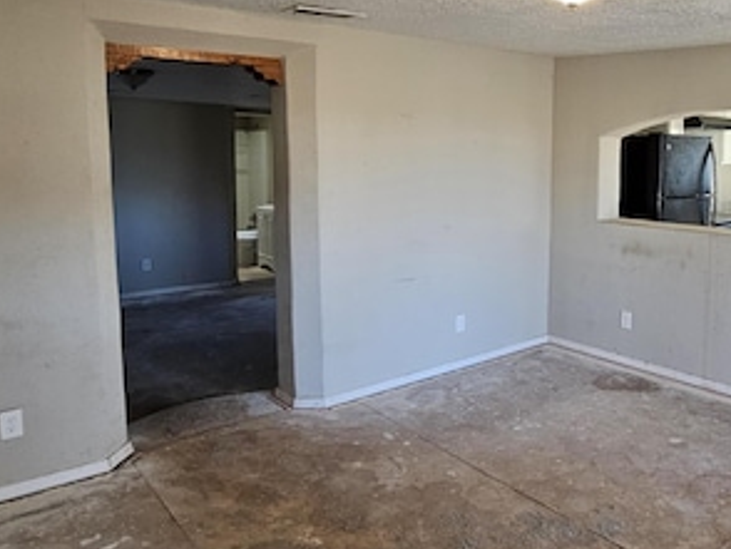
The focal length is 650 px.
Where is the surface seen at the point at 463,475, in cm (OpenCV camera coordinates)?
(50, 95, 315)

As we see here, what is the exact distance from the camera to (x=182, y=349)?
223 inches

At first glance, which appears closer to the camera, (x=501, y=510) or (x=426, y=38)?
(x=501, y=510)

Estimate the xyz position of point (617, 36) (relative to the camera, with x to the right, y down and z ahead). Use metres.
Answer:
(1.48, -1.40, 3.47)

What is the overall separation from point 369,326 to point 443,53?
182 cm

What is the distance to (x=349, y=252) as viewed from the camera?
4020 millimetres

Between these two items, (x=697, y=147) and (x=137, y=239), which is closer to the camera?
(x=697, y=147)

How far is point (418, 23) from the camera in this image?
11.4ft

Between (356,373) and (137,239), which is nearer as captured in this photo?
(356,373)

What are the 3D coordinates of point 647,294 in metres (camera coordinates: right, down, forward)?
(1.97, 0.15, 4.22)

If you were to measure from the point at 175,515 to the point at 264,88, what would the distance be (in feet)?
17.0

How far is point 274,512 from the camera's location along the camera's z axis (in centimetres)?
303

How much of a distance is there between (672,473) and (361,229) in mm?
2203

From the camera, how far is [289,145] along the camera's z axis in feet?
12.5

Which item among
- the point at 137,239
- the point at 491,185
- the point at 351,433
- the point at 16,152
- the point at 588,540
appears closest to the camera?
the point at 588,540

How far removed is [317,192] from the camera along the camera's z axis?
12.6 feet

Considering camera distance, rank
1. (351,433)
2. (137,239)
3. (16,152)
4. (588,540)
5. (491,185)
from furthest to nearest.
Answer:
(137,239), (491,185), (351,433), (16,152), (588,540)

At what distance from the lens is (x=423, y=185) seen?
13.8 feet

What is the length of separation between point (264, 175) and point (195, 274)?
7.81 feet

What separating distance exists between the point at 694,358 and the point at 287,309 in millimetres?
2612

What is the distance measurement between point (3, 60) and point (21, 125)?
10.6 inches

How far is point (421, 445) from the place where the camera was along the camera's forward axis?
138 inches

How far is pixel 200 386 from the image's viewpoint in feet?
15.6
